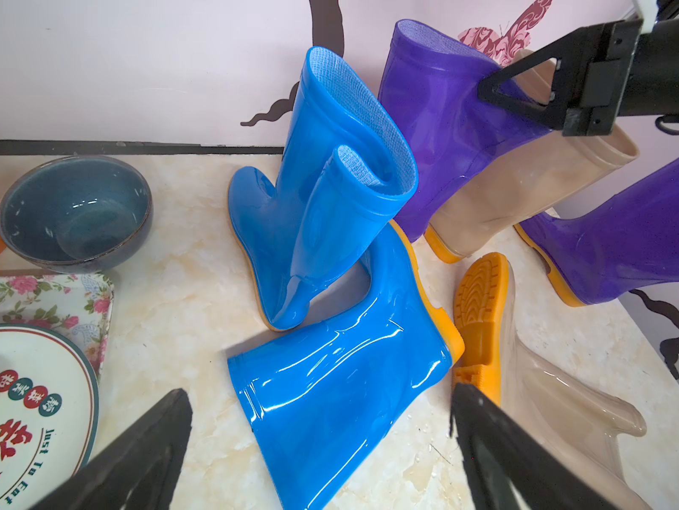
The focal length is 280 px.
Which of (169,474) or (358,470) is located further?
(358,470)

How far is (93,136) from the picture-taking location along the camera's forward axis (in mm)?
410

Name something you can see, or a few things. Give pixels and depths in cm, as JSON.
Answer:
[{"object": "plate", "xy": [49, 375], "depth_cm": 26.3}, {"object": "upright beige boot", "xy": [515, 185], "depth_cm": 37.6}]

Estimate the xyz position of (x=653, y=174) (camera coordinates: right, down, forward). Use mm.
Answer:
(438, -106, 432)

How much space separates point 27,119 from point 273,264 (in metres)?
0.402

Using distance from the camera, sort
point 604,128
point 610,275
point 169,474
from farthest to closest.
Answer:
1. point 610,275
2. point 604,128
3. point 169,474

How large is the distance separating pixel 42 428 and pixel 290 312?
0.250 meters

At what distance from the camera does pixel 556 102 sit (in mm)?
236

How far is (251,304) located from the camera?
0.375 metres

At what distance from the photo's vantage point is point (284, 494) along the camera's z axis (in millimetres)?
280

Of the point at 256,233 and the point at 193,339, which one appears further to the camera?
the point at 256,233

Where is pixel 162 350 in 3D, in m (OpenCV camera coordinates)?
(-0.206, 0.103, 0.317)

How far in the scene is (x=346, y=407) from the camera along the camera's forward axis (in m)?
0.327

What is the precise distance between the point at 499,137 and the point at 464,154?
37 millimetres

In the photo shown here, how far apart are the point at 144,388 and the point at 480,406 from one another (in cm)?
34.2

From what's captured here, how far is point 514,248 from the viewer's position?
59.5cm

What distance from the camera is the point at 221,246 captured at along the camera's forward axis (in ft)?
1.296

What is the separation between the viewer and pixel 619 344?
567 millimetres
